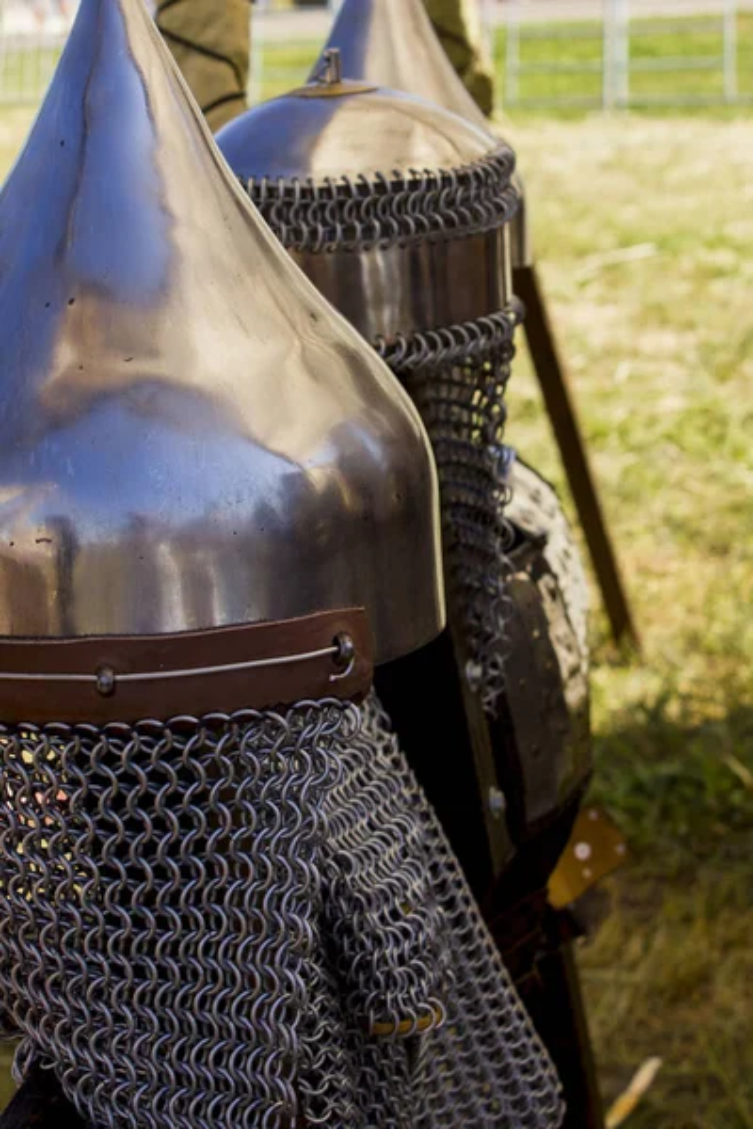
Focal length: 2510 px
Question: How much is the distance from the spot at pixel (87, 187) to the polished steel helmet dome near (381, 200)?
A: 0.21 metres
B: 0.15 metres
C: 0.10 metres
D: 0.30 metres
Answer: D

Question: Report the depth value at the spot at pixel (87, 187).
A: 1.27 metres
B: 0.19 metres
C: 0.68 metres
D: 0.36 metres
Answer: A

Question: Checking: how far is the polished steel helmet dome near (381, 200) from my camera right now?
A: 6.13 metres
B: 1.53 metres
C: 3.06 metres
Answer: B

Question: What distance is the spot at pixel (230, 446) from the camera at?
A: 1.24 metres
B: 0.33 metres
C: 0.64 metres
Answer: A

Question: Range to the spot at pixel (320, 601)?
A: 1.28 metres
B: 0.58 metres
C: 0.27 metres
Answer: A

